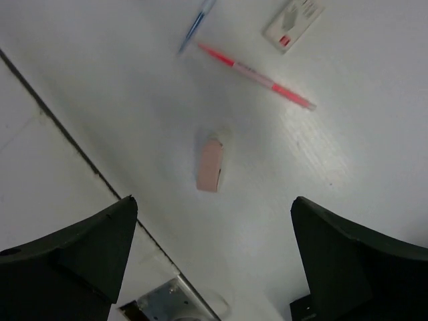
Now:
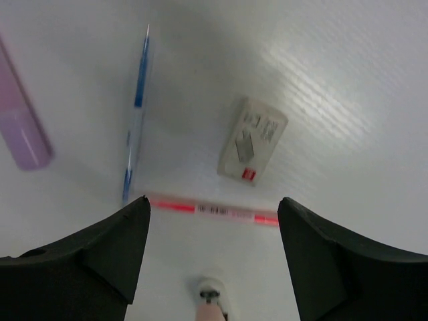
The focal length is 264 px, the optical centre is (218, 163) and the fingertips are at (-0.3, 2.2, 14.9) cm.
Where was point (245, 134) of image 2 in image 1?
[293, 8]
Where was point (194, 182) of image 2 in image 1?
[240, 36]
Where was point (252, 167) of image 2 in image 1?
[289, 35]
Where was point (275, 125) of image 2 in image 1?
[315, 8]
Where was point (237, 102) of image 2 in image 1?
out of view
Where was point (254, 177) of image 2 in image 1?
[287, 44]
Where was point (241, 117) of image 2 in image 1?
out of view
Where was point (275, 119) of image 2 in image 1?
[317, 4]
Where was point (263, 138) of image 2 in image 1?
[304, 14]
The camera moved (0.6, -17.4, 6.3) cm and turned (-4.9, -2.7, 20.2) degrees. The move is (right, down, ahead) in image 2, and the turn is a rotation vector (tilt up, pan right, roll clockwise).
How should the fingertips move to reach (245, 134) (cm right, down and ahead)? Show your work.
In image 1: (293, 8)
Lens distortion: small
Corrected for the turn = (293, 8) rotated by (4.9, 2.7, -20.2) degrees = (245, -46)
Shift in y = -46 - 134 = -180 px
Pixels from centre = -46 - 163 = -209 px
Depth = (focal length * move down - pixels from centre * move ahead) / shift = (264 * (-17.4) - (-209) * 6.3) / (-180) = (-4593.6 - (-1316.7)) / (-180) = -3276.9 / (-180) = 18.2 cm
Right of the camera = (x - centre x) * depth / focal length = (245 - 218) * 18.2 / 264 = 1.9 cm
Down from the camera = (y - centre y) * depth / focal length = (134 - 163) * 18.2 / 264 = -2.0 cm
Offset = (right, down, depth) - fingertips = (1.9, -2.0, 18.2) - (-0.3, 2.2, 14.9) = (2.2, -4.2, 3.3) cm
Between the fingers? no
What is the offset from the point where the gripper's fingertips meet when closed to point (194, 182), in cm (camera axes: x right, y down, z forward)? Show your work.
In image 1: (240, 36)
Lens distortion: small
Corrected for the turn = (240, 36) rotated by (4.9, 2.7, -20.2) degrees = (202, 5)
Shift in y = 5 - 182 = -177 px
Pixels from centre = 5 - 163 = -158 px
Depth = (focal length * move down - pixels from centre * move ahead) / shift = (264 * (-17.4) - (-158) * 6.3) / (-177) = (-4593.6 - (-995.4)) / (-177) = -3598.2 / (-177) = 20.3 cm
Right of the camera = (x - centre x) * depth / focal length = (194 - 218) * 20.3 / 264 = -1.8 cm
Down from the camera = (y - centre y) * depth / focal length = (182 - 163) * 20.3 / 264 = 1.5 cm
Offset = (right, down, depth) - fingertips = (-1.8, 1.5, 20.3) - (-0.3, 2.2, 14.9) = (-1.5, -0.7, 5.4) cm
Between the fingers? no
